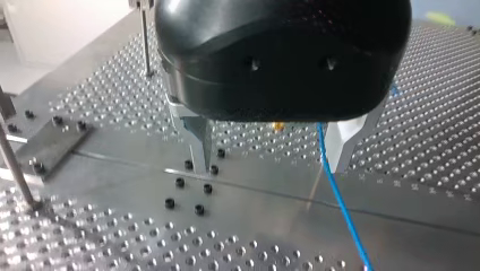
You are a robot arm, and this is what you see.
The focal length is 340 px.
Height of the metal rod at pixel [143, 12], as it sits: 9.6 centimeters
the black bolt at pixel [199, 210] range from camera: 33.4 centimeters
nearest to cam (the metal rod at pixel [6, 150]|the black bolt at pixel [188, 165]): the metal rod
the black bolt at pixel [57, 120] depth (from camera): 41.1 centimeters
